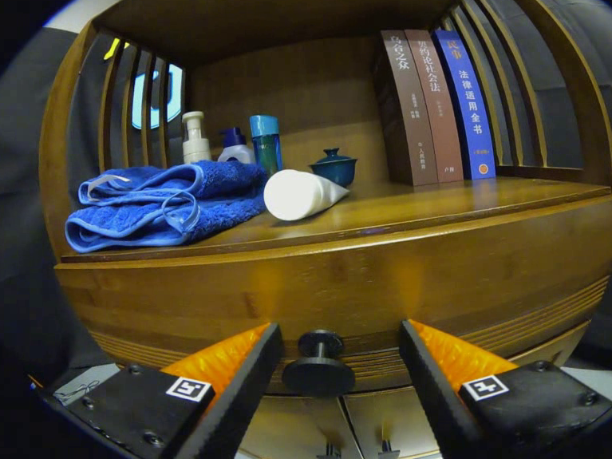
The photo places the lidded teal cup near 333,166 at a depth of 357 millimetres.
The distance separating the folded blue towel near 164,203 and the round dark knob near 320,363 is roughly 138 millimetres.
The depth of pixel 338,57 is 407 millimetres.
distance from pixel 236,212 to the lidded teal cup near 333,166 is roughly 193 millimetres
